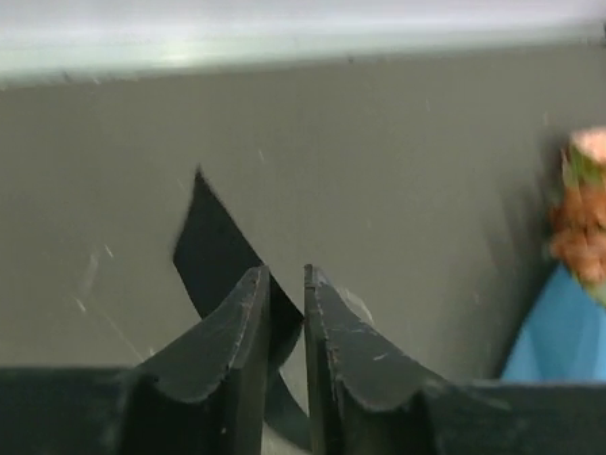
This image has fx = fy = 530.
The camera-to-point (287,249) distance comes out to 39.4 centimetres.
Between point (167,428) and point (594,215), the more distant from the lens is point (594,215).
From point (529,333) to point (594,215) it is 11.5 centimetres.
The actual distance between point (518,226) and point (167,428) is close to 50.4 centimetres.
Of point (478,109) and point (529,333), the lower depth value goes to point (529,333).
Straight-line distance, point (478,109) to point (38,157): 39.0 centimetres.
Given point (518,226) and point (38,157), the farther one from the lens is point (518,226).
